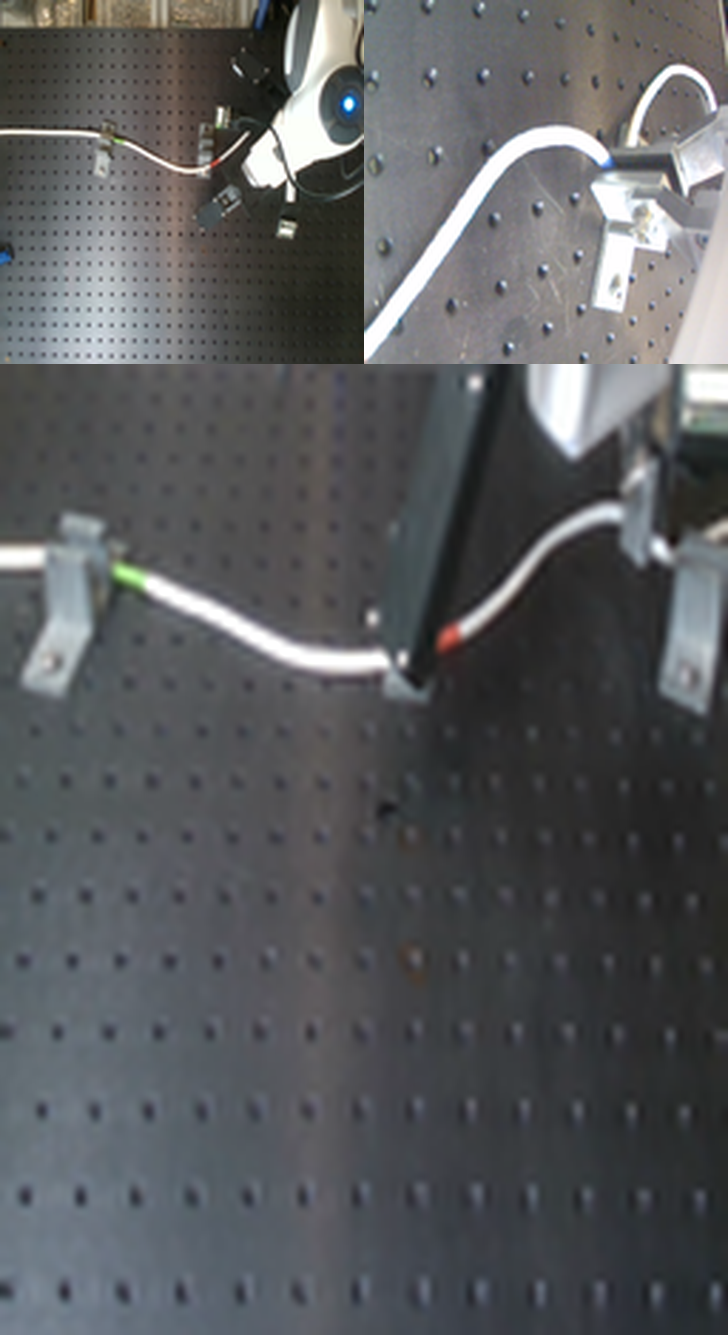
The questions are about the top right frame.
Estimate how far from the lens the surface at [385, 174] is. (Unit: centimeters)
The depth is 10.3cm.
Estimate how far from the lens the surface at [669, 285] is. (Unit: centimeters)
The depth is 22.3cm.
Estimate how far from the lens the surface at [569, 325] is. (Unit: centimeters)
The depth is 15.8cm.
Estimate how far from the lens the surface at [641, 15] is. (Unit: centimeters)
The depth is 20.1cm.
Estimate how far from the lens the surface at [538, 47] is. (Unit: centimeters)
The depth is 14.6cm.
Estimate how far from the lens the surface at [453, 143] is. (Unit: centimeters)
The depth is 12.0cm.
